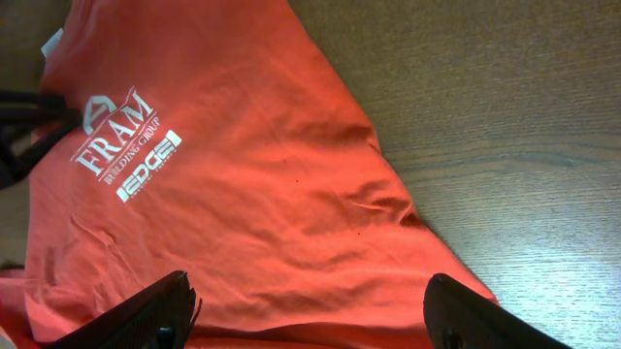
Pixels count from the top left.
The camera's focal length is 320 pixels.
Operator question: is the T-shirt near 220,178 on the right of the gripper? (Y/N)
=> N
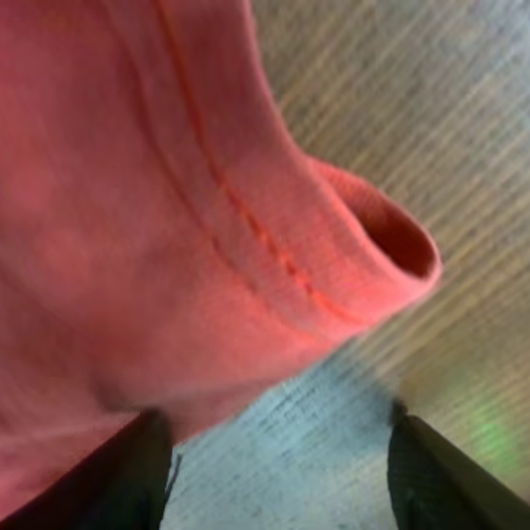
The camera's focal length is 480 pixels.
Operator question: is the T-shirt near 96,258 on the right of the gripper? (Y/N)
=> N
